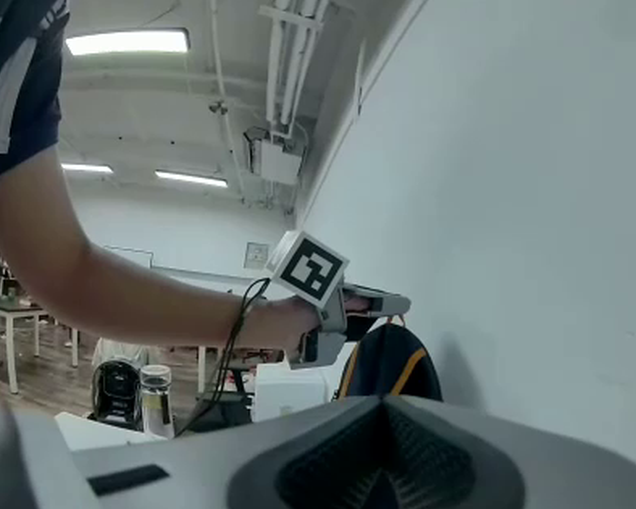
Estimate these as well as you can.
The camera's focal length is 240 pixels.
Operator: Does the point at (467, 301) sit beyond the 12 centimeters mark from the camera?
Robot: Yes.
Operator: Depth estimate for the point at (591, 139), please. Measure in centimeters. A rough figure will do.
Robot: 13 centimeters.
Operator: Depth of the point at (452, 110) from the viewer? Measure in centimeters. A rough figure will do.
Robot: 37 centimeters.
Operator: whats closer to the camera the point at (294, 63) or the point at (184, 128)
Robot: The point at (294, 63).
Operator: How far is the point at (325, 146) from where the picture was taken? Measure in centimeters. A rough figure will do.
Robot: 220 centimeters.
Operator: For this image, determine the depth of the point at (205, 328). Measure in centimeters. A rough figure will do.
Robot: 27 centimeters.
